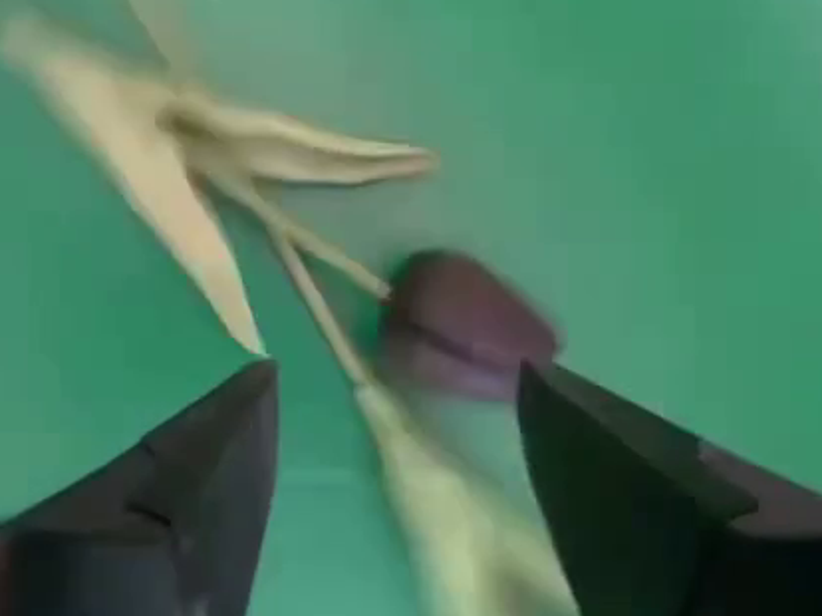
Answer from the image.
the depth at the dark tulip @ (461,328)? 7.0 inches
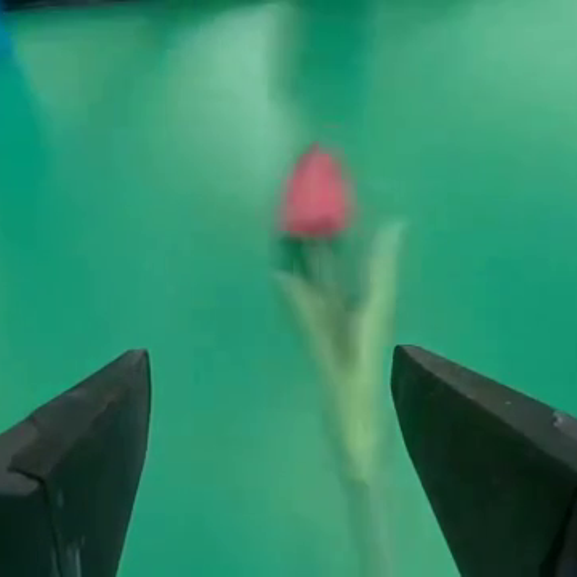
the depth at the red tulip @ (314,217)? 10.8 inches
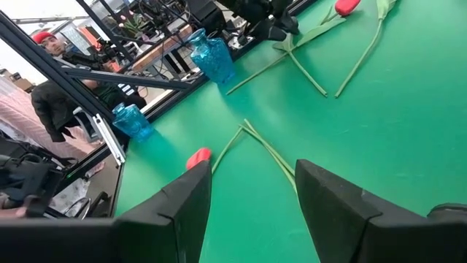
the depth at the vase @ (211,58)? 21.3 inches
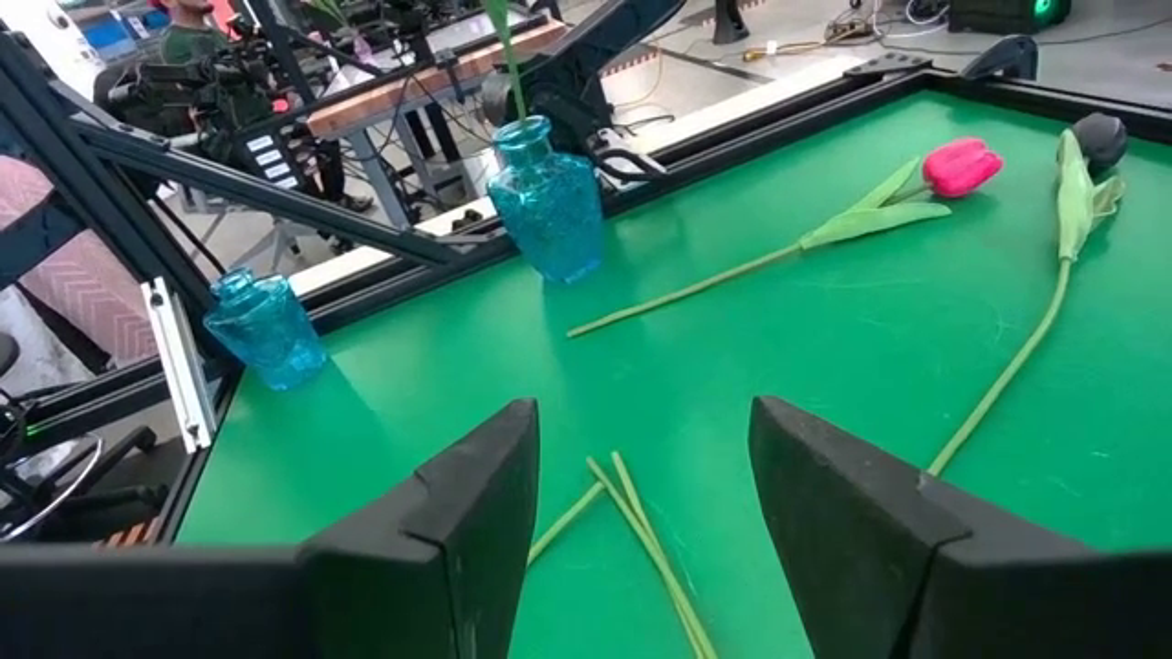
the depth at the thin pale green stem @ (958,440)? 10.7 inches
